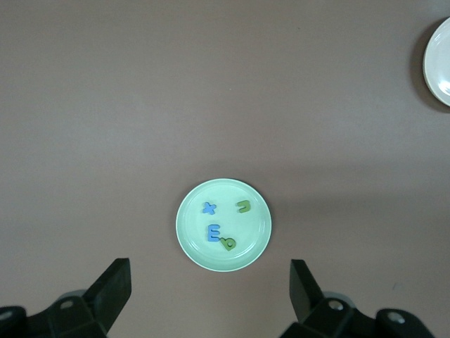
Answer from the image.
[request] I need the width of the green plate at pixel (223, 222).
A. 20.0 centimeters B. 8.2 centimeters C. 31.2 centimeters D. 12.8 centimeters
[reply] A
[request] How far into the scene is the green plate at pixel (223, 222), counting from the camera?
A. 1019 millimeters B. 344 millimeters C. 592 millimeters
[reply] C
